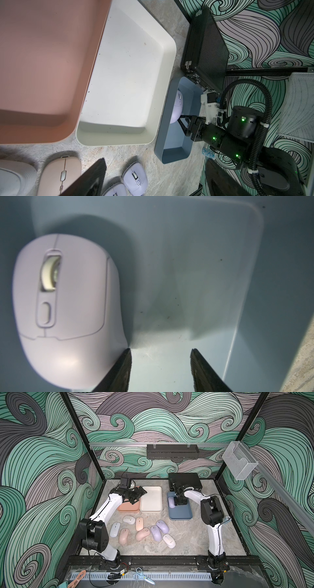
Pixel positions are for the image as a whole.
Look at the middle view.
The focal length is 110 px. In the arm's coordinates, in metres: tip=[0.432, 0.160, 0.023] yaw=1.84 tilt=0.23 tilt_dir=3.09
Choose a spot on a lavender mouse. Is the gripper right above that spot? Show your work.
Lavender mouse: pixel (68, 311)
Spot straight below the gripper: (158, 343)
Offset right in the image ≈ -0.052 m
Offset up in the image ≈ 0.049 m
Image right, in the arm's axes = (cos(yaw), sin(yaw)) = (cos(1.84), sin(1.84)) = (-0.266, 0.964)
Image up, in the arm's axes = (-sin(yaw), cos(yaw)) = (-0.964, -0.266)
Move = offset right · image right + offset up · image up = -0.052 · (-0.266, 0.964) + 0.049 · (-0.964, -0.266) = (-0.033, -0.063) m
New position = tip + move = (0.432, 0.160) + (-0.033, -0.063) = (0.399, 0.097) m
Distance to move = √((-0.033)² + (-0.063)²) = 0.071 m
Lined up (within 0.02 m)? 0.071 ≥ 0.02, so no
